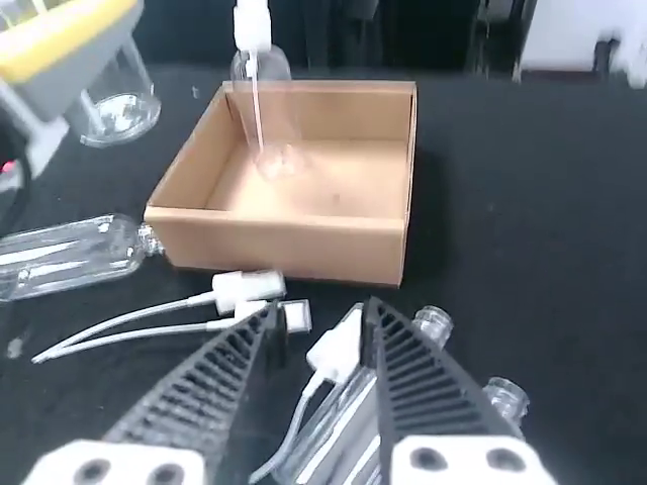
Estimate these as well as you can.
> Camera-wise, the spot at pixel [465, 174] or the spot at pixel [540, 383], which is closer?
The spot at pixel [540, 383].
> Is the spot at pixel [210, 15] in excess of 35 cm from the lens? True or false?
True.
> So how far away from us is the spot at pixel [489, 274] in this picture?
~27.5 cm.
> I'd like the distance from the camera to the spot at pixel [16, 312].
~29.4 cm.
